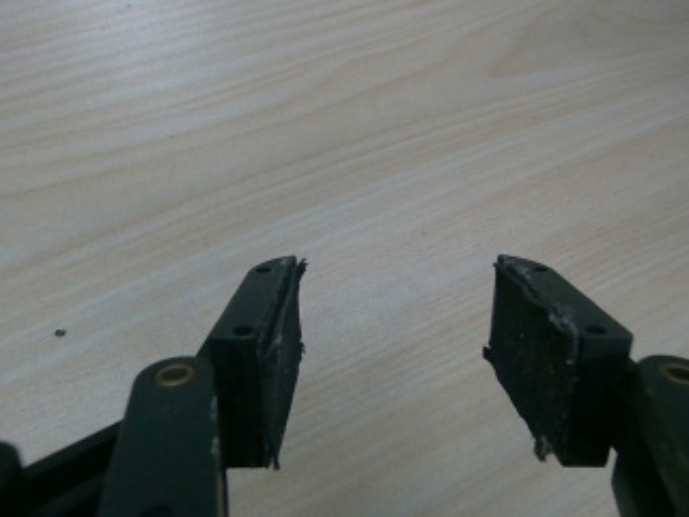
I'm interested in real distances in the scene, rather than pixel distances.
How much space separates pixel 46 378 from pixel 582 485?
152 millimetres

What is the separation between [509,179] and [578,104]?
5.4 centimetres

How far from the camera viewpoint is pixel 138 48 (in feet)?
0.583

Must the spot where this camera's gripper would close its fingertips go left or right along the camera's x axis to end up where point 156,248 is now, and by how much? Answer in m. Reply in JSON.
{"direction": "left", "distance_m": 0.072}

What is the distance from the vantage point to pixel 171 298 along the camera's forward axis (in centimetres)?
14.0

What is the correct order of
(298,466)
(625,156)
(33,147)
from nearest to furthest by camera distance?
(298,466), (33,147), (625,156)

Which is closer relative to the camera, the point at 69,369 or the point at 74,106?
the point at 69,369

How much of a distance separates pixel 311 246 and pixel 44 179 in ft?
0.290

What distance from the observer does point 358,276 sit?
0.490ft

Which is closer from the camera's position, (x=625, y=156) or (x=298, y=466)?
(x=298, y=466)

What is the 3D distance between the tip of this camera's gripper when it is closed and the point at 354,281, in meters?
0.038

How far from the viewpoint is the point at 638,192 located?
0.573ft

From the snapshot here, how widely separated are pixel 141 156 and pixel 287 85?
0.196 ft

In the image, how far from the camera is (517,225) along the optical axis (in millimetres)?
163

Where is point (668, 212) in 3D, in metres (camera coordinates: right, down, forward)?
(0.123, -0.018, 0.172)

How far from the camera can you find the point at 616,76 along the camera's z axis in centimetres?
20.0

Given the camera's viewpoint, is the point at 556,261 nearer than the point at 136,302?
No

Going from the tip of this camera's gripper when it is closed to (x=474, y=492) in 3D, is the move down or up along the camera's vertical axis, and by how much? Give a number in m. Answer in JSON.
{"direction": "down", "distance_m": 0.058}

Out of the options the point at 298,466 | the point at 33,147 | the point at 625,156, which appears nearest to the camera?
the point at 298,466

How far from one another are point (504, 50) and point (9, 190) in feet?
0.637

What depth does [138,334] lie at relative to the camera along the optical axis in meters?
0.135

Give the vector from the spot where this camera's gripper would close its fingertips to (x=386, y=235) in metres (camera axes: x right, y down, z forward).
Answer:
(0.000, -0.014, 0.044)

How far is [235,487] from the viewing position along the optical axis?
4.77 inches

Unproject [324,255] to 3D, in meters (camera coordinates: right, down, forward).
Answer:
(-0.006, -0.001, 0.151)

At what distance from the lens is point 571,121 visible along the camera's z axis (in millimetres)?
186

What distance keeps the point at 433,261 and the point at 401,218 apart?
1.9 centimetres

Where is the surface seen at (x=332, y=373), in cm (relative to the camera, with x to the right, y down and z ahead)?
(-0.3, 3.4, 13.6)
